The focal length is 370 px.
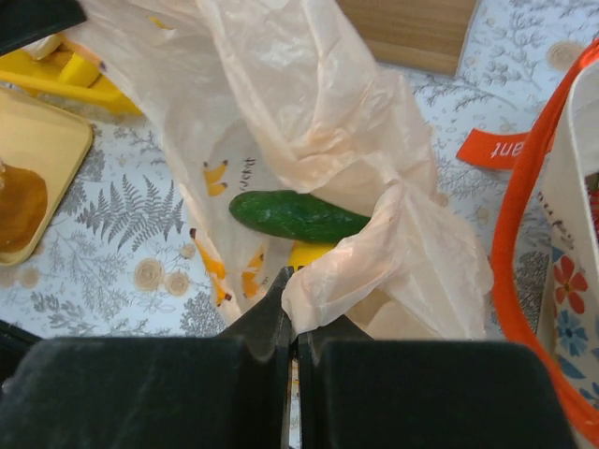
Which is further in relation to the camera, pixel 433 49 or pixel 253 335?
pixel 433 49

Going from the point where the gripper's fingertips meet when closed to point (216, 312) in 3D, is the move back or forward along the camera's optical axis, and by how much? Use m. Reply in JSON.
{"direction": "forward", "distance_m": 0.259}

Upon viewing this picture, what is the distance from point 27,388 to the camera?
0.032 metres

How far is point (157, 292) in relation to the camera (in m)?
0.429

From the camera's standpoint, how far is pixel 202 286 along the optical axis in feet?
1.372

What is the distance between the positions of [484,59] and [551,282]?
25.0 cm

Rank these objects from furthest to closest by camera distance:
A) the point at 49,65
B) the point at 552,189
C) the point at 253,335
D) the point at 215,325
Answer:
the point at 49,65, the point at 215,325, the point at 552,189, the point at 253,335

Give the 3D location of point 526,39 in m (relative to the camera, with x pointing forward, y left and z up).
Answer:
(0.400, -0.250, 0.208)

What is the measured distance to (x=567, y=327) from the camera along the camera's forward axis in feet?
0.909

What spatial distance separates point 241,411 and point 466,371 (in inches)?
0.91

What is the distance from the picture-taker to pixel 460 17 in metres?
0.408

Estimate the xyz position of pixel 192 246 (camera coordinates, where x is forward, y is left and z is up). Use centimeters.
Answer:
(43.4, 12.7, -2.1)

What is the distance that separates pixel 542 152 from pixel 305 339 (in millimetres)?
241

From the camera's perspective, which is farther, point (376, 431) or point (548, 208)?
point (548, 208)

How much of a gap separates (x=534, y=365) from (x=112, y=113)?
1.874 ft

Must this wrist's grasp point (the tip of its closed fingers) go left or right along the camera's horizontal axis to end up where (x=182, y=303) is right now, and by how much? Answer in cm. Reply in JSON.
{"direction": "left", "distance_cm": 13.2}

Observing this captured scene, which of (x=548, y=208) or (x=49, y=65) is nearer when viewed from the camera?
(x=548, y=208)

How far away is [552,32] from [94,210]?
1.902 ft

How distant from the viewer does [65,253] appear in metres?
0.468

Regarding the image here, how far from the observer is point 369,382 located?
3.2cm

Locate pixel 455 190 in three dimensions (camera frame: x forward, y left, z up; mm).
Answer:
(381, -162, 40)

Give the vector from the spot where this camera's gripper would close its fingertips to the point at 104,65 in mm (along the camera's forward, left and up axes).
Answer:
(111, 139, 136)

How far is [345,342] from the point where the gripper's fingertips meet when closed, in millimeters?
115

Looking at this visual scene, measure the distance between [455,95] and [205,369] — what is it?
442mm

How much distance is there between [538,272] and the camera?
1.142 ft

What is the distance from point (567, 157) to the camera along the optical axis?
176mm

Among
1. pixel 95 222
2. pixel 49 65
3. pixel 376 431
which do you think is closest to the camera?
pixel 376 431
